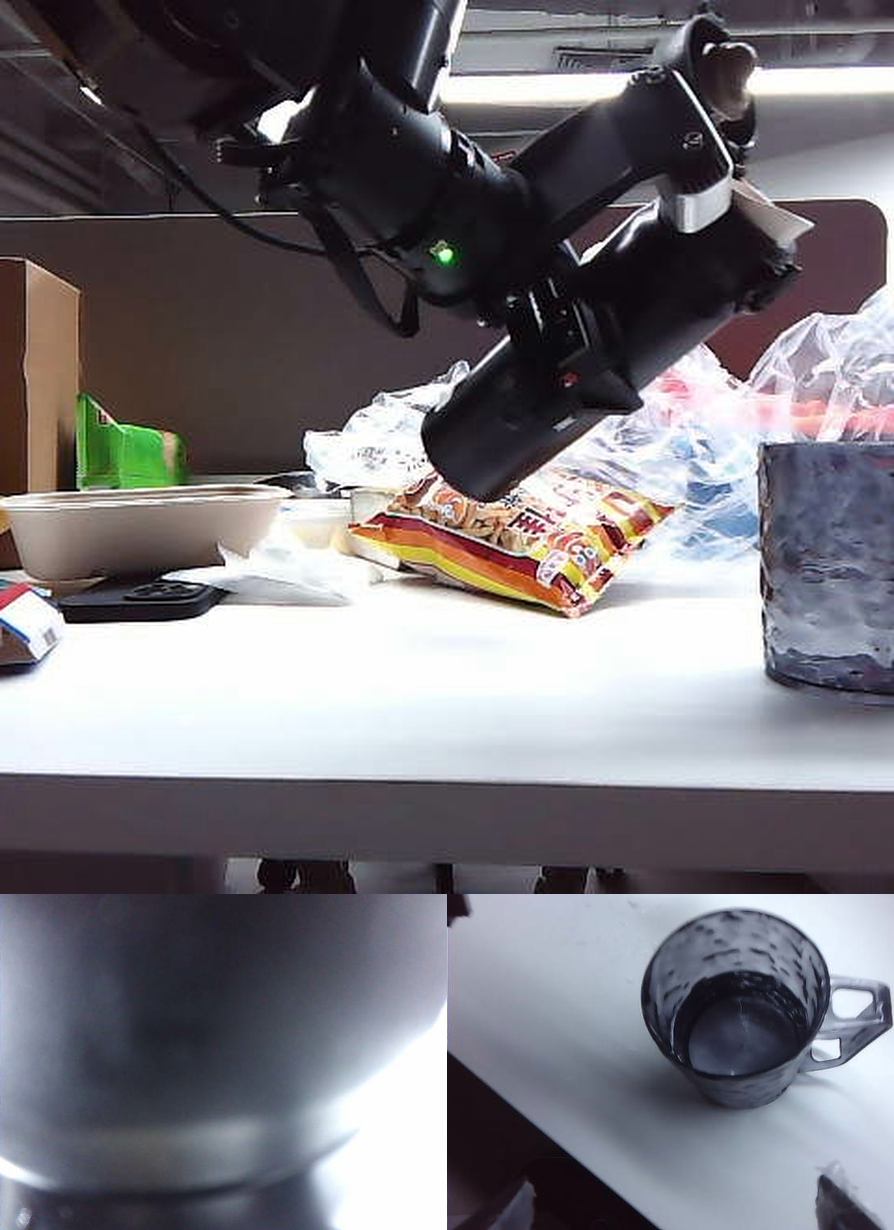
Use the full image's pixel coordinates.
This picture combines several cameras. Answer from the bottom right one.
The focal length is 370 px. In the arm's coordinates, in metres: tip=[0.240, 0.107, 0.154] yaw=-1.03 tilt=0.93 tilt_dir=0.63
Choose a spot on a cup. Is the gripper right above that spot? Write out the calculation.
Cup: at (737, 1009)
Where the gripper would land: (722, 1178)
Gap right in the image ~ 0.010 m
Gap up in the image ~ 0.102 m
Image right, in the arm's axes = (cos(yaw), sin(yaw)) = (cos(-1.03), sin(-1.03)) = (0.515, -0.857)
Image up, in the arm's axes = (-sin(yaw), cos(yaw)) = (0.857, 0.515)
Move = gap right * image right + gap up * image up = 0.010 * (0.515, -0.857) + 0.102 * (0.857, 0.515) = (0.093, 0.044) m
Goal = tip + move = (0.240, 0.107) + (0.093, 0.044) = (0.333, 0.151) m
Distance to move = sqrt(0.093**2 + 0.044**2) = 0.103 m
Lined up (within 0.02 m)? 0.103 >= 0.02, so no
